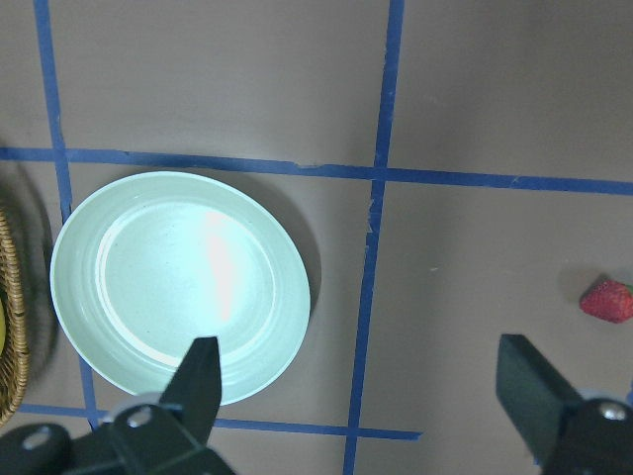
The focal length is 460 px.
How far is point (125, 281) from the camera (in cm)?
36.7
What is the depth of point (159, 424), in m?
0.098
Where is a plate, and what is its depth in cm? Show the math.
Pixel: (168, 259)
Edges: (51, 270), (309, 301)
Span in pixels = √((309 - 51)² + (301 - 270)²) = 260 px
Physical span ≈ 19.5 cm
Depth = focal length · physical span / span in pixels = 460 · 19.5 / 260 = 34.5 cm
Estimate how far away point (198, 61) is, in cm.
31.9
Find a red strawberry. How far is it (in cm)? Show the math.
Pixel: (607, 301)
Edges: (602, 319), (615, 281)
Span in pixels = √((615 - 602)² + (319 - 281)²) = 40 px
Physical span ≈ 3.0 cm
Depth = focal length · physical span / span in pixels = 460 · 3.0 / 40 = 34.5 cm
